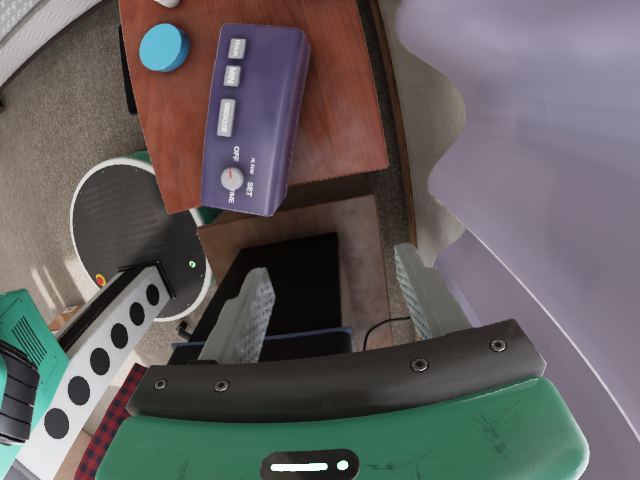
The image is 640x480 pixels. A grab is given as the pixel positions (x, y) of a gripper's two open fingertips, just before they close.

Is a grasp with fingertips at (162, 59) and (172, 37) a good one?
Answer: No

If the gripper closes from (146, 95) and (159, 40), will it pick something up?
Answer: No

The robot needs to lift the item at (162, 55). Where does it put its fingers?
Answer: [[155, 77], [180, 20]]

